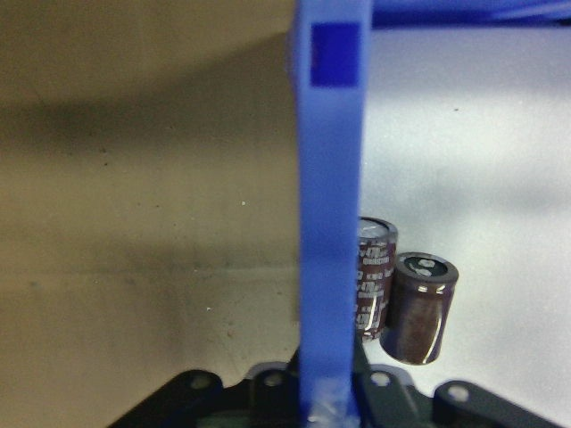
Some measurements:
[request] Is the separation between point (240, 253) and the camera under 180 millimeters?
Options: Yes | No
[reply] No
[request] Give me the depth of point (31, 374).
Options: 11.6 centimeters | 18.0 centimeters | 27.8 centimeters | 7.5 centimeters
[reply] 27.8 centimeters
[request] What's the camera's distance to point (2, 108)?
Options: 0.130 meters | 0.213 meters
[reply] 0.213 meters
